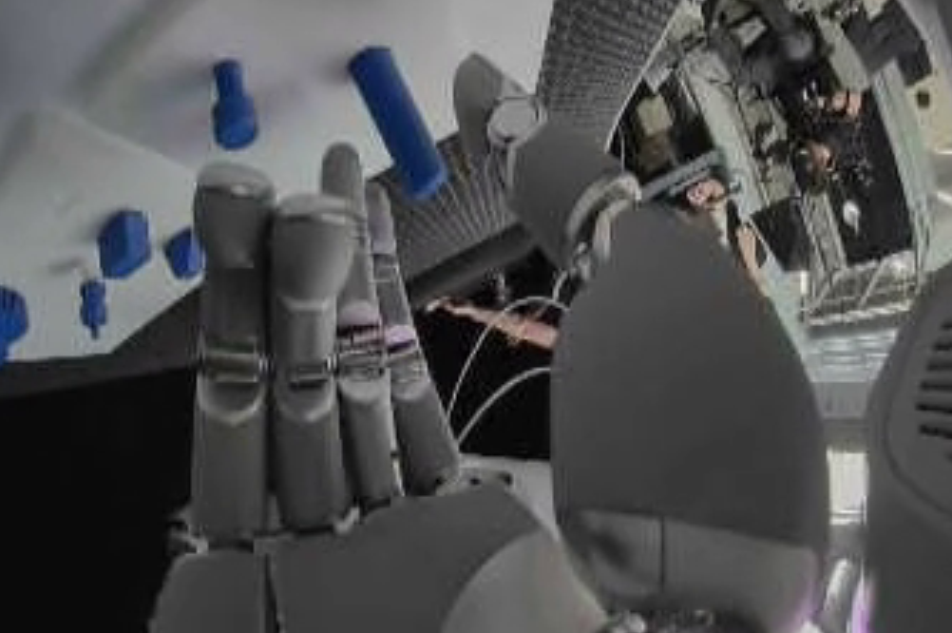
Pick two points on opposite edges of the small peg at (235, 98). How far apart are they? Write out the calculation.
Actual size ≈ 2.2 cm
Opposite edges: (235, 61), (235, 149)
Size in pixels = 149 - 61 = 88 px
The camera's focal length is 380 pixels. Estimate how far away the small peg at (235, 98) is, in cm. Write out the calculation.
Depth = focal length * actual size / size in pixels = 380 * 2.2 / 88 = 9.5 cm
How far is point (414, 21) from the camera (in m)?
0.126
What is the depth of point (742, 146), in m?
2.363
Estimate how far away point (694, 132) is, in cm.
126.4
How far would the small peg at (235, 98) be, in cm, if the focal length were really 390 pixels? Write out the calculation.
Depth = focal length * actual size / size in pixels = 390 * 2.2 / 88 = 9.8 cm
